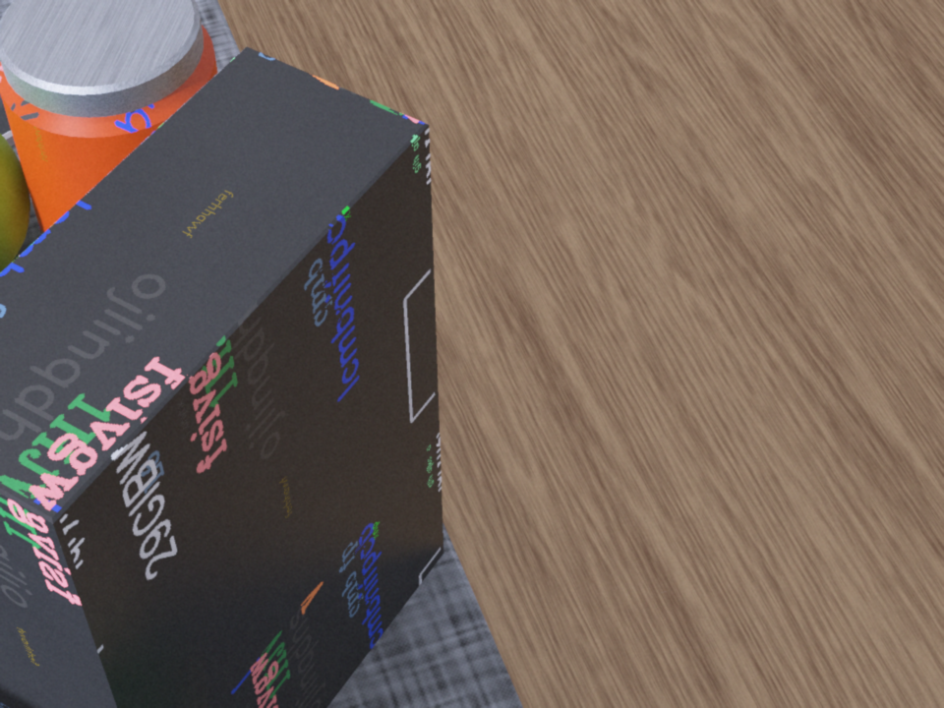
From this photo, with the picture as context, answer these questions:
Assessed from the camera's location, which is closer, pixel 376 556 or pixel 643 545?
pixel 376 556

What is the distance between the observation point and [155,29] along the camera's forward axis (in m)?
0.635

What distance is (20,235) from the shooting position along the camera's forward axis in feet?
2.240

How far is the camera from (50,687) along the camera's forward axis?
0.463 m

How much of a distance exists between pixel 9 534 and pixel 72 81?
0.867 feet

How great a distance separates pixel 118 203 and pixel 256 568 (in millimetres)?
113

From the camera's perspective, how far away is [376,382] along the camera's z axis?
50.0cm

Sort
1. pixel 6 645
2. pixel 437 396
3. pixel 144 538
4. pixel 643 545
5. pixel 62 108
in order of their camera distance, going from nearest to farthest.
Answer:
pixel 144 538 → pixel 6 645 → pixel 437 396 → pixel 62 108 → pixel 643 545

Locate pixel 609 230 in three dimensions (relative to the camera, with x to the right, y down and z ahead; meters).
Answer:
(0.142, -0.127, 1.752)

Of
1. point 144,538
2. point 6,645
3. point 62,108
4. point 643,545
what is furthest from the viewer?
point 643,545

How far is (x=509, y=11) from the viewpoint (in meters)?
1.979

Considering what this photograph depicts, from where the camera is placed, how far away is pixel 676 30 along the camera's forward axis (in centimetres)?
195.5

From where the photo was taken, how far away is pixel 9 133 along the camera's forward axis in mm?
755

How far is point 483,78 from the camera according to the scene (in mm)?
1905

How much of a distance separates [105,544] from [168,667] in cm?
7.0

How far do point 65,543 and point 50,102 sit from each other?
11.02 inches

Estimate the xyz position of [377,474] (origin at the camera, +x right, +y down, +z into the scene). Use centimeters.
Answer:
(-3.0, 3.8, 53.1)

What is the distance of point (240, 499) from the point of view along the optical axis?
0.453 m

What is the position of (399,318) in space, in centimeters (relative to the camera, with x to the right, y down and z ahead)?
(-2.1, -1.0, 49.5)

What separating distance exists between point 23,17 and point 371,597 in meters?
0.258

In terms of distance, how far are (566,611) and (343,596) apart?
932mm

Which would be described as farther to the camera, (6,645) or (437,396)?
(437,396)

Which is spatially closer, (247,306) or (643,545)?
(247,306)
